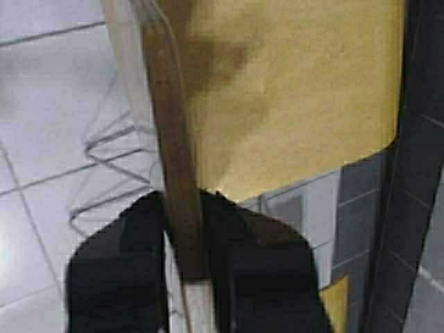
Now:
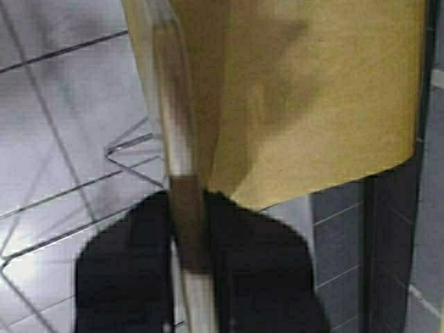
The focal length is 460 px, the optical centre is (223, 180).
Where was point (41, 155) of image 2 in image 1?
[94, 120]
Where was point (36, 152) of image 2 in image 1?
[90, 117]
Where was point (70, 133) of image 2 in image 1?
[123, 101]
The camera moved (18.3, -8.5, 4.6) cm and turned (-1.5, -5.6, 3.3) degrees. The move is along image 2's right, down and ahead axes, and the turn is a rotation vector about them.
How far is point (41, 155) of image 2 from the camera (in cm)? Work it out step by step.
Match in image 1: (94, 120)
Lens distortion: small
With the camera's turn undone = (94, 120) rotated by (1.5, 5.6, -3.3) degrees = (137, 115)
Shift in x = 137 − 41 = 96 px
Pixels from centre = 137 − 223 = -86 px
Depth = (focal length × move right − pixels from centre × move ahead) / shift = (460 × 18.3 − (-86) × 4.6) / 96 = (8418 − (-395.6)) / 96 = 8813.6 / 96 = 91.8 cm
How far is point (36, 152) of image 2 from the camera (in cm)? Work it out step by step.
Match in image 1: (90, 117)
Lens distortion: small
With the camera's turn undone = (90, 117) rotated by (1.5, 5.6, -3.3) degrees = (133, 113)
Shift in x = 133 − 36 = 97 px
Pixels from centre = 133 − 223 = -90 px
Depth = (focal length × move right − pixels from centre × move ahead) / shift = (460 × 18.3 − (-90) × 4.6) / 97 = (8418 − (-414)) / 97 = 8832 / 97 = 91.1 cm
